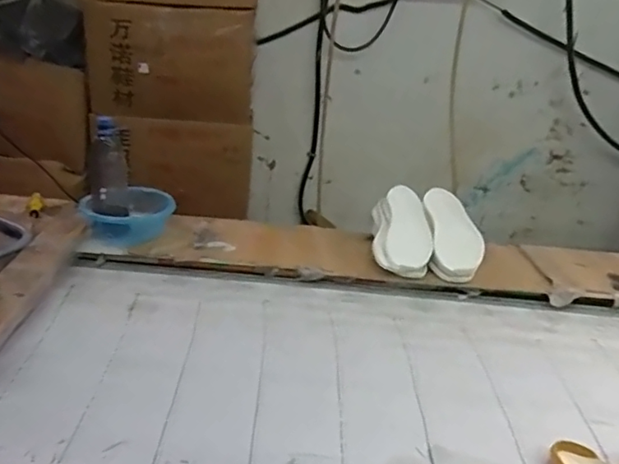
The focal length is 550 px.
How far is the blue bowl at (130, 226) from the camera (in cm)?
129.4
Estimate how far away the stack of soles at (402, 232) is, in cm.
129.2
